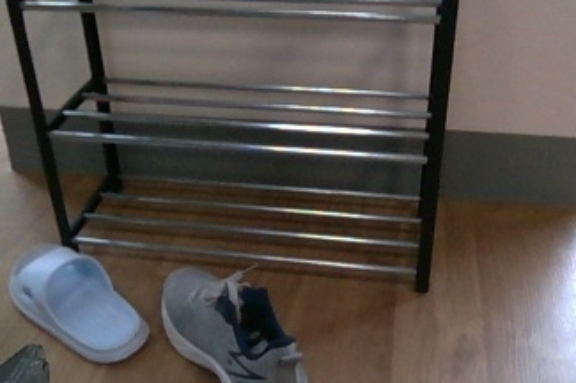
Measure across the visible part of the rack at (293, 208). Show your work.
True size ≈ 51.5 cm
Edges: (13, 34), (454, 34)
Size in pixels = 454 − 13 = 441 px
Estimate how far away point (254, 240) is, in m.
1.06
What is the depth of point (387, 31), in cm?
101.9
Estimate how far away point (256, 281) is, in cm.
97.0
